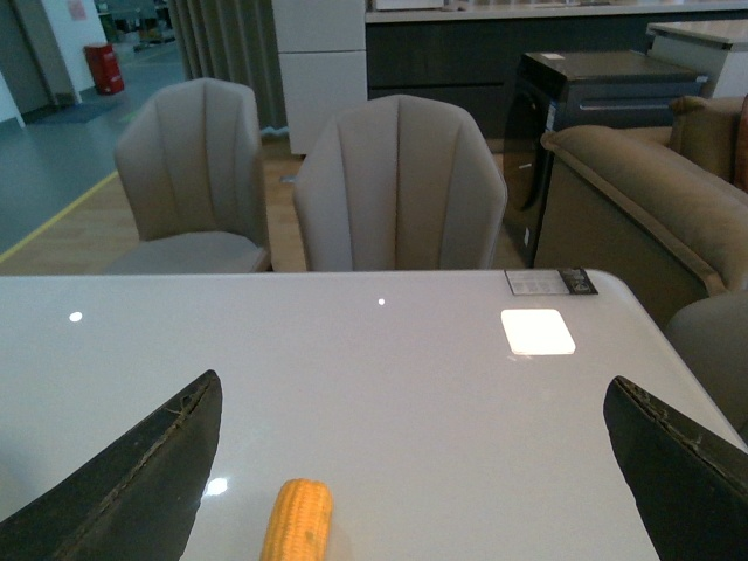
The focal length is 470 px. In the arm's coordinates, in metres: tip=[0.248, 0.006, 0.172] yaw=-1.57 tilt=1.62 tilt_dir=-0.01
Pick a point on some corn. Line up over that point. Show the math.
Corn: at (298, 521)
Where the gripper would land: below the image
Offset right in the image ≈ -0.076 m
Offset up in the image ≈ 0.161 m
Image right, in the arm's axes = (cos(yaw), sin(yaw)) = (cos(-1.57), sin(-1.57)) = (0.001, -1.000)
Image up, in the arm's axes = (-sin(yaw), cos(yaw)) = (1.000, 0.001)
Move = offset right × image right + offset up × image up = -0.076 × (0.001, -1.000) + 0.161 × (1.000, 0.001) = (0.161, 0.076) m
Goal = tip + move = (0.248, 0.006) + (0.161, 0.076) = (0.409, 0.082) m
Distance to move = √(0.161² + 0.076²) = 0.178 m
Lined up before the move (within 0.02 m)? 0.178 ≥ 0.02, so no
